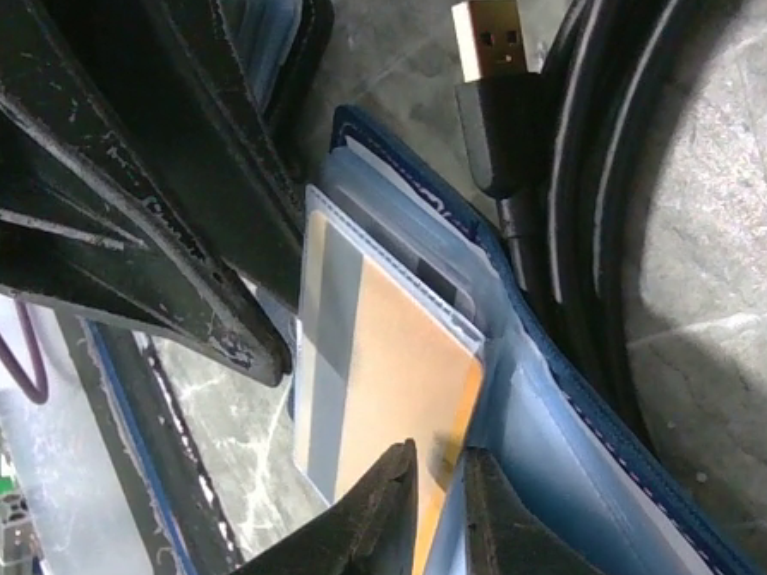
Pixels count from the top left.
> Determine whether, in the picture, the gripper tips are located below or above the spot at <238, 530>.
Above.
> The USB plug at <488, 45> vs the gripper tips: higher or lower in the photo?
Higher.
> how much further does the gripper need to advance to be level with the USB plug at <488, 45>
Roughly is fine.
Around 36 mm.
